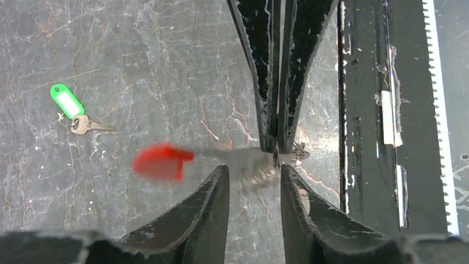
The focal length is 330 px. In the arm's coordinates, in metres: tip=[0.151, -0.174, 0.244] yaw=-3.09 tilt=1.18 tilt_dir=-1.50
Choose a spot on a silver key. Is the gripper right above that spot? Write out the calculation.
Silver key: at (82, 125)
Spot straight below the gripper: (264, 207)
Gap right in the picture ≈ -0.224 m
Gap up in the picture ≈ 0.099 m
Picture right, in the arm's axes = (cos(yaw), sin(yaw)) = (cos(-3.09), sin(-3.09)) = (-0.999, -0.052)
Picture up, in the arm's axes = (-sin(yaw), cos(yaw)) = (0.052, -0.999)
Move = gap right · picture right + gap up · picture up = -0.224 · (-0.999, -0.052) + 0.099 · (0.052, -0.999) = (0.229, -0.087) m
New position = tip + move = (0.151, -0.174) + (0.229, -0.087) = (0.380, -0.261) m
Distance to move = √(0.229² + (-0.087)²) = 0.245 m
Lined up (within 0.02 m)? 0.245 ≥ 0.02, so no
